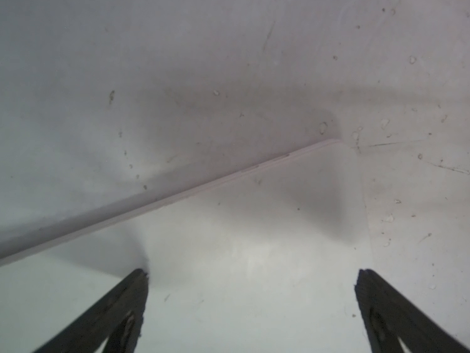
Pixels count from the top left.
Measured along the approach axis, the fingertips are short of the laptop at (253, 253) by 2.0 centimeters.
